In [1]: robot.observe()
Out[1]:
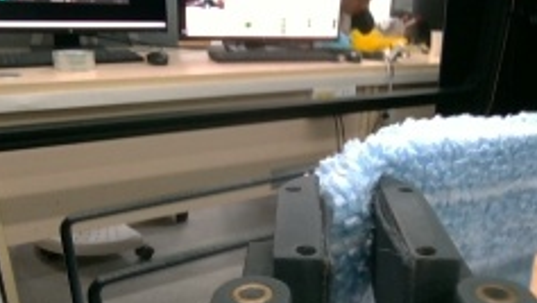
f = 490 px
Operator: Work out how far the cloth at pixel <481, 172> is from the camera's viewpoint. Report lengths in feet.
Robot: 0.4
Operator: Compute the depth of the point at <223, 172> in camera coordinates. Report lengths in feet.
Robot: 5.0
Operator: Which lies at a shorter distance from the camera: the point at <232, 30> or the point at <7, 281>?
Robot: point at <7, 281>
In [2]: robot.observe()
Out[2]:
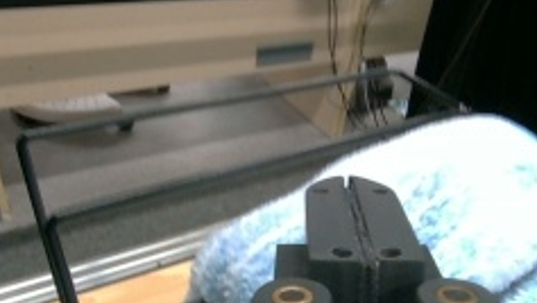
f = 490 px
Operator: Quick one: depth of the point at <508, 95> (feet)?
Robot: 5.2
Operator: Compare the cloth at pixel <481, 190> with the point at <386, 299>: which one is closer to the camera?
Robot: point at <386, 299>
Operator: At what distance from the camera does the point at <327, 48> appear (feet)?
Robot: 5.6
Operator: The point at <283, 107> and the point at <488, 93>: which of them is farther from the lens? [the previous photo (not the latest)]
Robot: point at <488, 93>
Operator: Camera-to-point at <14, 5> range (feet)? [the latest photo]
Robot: 2.9
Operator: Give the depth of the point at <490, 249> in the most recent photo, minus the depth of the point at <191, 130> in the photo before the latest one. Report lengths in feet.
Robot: -3.1
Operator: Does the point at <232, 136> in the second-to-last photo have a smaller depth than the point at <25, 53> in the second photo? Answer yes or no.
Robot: no
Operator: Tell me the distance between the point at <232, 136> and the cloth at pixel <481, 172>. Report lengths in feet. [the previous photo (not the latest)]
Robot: 4.6
